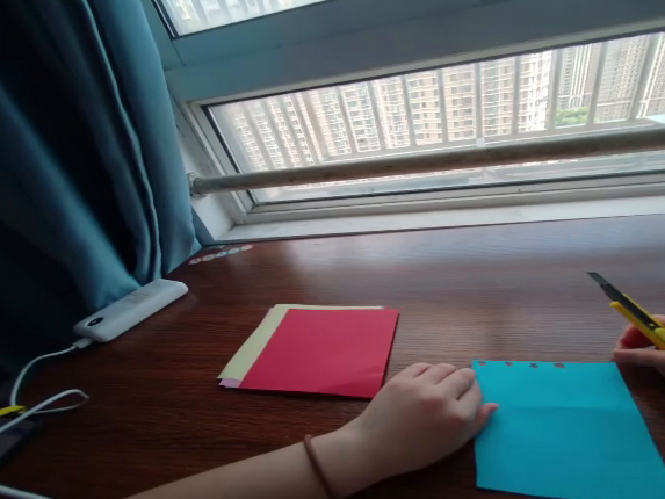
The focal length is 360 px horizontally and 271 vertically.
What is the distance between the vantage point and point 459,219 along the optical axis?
682mm

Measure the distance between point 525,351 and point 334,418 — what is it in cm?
20.2

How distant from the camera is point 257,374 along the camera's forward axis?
38.1 cm

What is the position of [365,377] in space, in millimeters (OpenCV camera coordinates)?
(33, 166, 344)

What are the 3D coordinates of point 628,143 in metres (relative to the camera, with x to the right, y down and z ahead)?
(0.415, -0.196, 0.485)

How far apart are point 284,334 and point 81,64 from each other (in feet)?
1.464

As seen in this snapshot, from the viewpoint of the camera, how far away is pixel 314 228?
2.491 feet

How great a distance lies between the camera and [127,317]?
1.781 ft

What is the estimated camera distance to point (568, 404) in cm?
26.6

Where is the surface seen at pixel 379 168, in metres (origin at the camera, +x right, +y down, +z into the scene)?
(0.079, -0.177, 0.608)

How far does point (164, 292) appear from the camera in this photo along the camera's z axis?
580mm

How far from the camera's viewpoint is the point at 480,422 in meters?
0.263

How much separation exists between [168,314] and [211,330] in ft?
0.381

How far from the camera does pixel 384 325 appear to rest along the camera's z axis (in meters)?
0.410

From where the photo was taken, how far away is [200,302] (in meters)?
0.601
